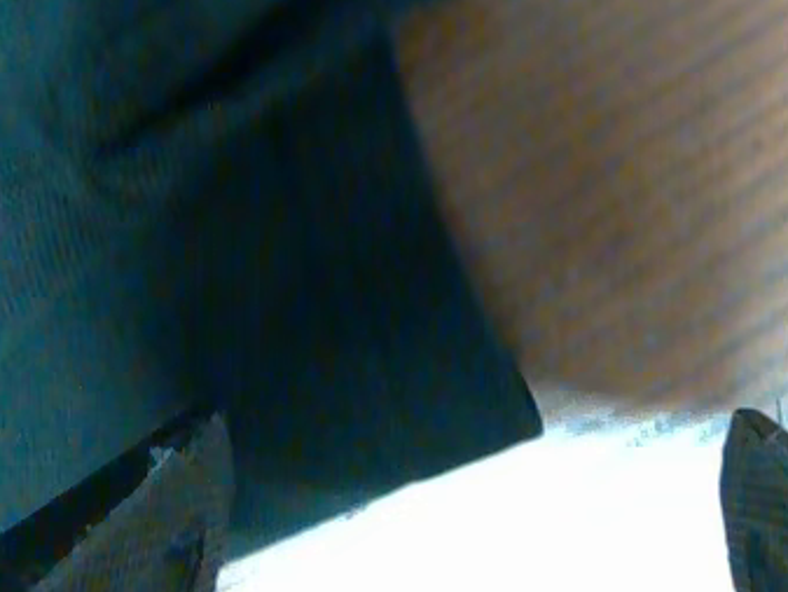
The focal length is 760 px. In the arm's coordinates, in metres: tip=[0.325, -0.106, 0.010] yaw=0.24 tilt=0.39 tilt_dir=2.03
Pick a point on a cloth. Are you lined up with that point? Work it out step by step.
Cloth: at (92, 228)
Where the gripper would land: (488, 410)
Gap right in the image ≈ -0.062 m
Gap up in the image ≈ 0.028 m
Image right, in the arm's axes = (cos(yaw), sin(yaw)) = (cos(0.24), sin(0.24)) = (0.971, 0.238)
Image up, in the arm's axes = (-sin(yaw), cos(yaw)) = (-0.238, 0.971)
Move = gap right · image right + gap up · image up = -0.062 · (0.971, 0.238) + 0.028 · (-0.238, 0.971) = (-0.067, 0.012) m
New position = tip + move = (0.325, -0.106) + (-0.067, 0.012) = (0.258, -0.094) m
Length of the move = √((-0.067)² + 0.012²) = 0.068 m
Lined up (within 0.02 m)? 0.068 ≥ 0.02, so no
